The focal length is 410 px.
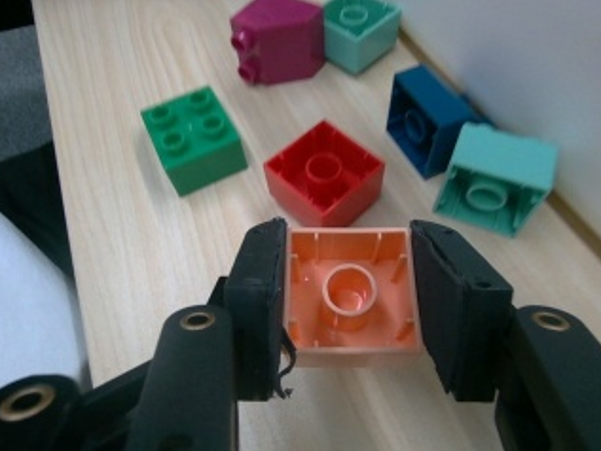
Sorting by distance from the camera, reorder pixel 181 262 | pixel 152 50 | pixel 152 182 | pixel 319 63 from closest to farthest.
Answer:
pixel 181 262 → pixel 152 182 → pixel 319 63 → pixel 152 50

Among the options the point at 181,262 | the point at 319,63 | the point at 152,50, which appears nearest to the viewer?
the point at 181,262

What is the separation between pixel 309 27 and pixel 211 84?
5.7 centimetres

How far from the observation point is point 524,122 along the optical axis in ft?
0.484

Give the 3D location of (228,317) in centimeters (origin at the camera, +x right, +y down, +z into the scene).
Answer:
(-1.2, 1.5, 7.0)

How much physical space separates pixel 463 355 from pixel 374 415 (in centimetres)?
6.2

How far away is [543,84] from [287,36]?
106 millimetres

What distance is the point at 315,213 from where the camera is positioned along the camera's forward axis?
140 millimetres

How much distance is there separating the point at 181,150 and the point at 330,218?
0.064 metres

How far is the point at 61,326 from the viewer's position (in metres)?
0.173

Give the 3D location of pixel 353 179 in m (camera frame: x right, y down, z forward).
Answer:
(0.020, -0.017, 0.155)

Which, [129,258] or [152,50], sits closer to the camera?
[129,258]

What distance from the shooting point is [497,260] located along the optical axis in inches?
5.82

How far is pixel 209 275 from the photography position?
0.153m

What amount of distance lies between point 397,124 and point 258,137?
61 mm

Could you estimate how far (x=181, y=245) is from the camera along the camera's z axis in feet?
0.526

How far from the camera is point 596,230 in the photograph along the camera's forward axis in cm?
13.8

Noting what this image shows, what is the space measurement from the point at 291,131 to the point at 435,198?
0.070m

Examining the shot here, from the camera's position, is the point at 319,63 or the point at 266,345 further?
the point at 319,63

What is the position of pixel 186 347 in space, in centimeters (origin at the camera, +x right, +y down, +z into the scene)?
(-1.7, 1.8, 6.3)

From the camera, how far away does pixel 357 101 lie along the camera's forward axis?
0.194m

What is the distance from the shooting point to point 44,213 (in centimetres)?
25.2

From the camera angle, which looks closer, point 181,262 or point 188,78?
point 181,262
